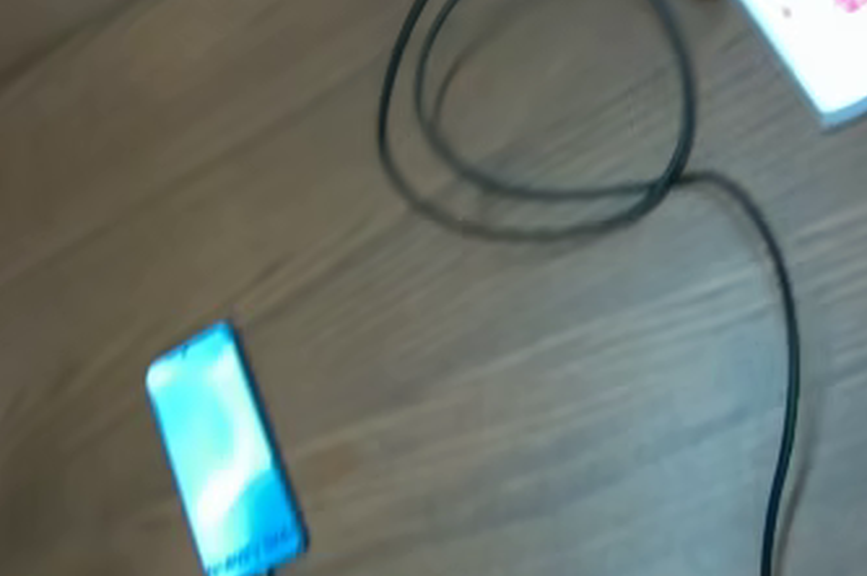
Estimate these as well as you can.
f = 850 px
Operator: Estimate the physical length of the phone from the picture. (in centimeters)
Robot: 15.6 cm
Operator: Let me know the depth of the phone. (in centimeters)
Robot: 54.8 cm
